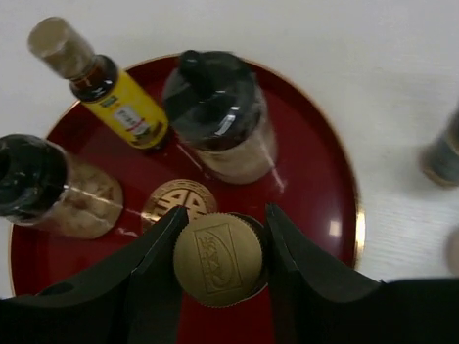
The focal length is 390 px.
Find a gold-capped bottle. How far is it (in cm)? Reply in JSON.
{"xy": [216, 260], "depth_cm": 11.5}
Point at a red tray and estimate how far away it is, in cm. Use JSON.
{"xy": [320, 156], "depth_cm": 32.6}
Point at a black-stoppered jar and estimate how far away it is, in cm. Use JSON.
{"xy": [33, 184], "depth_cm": 24.9}
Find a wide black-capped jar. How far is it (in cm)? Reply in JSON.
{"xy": [218, 118], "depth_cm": 23.3}
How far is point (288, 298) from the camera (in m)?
0.08
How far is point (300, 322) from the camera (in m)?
0.07
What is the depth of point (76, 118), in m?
0.37
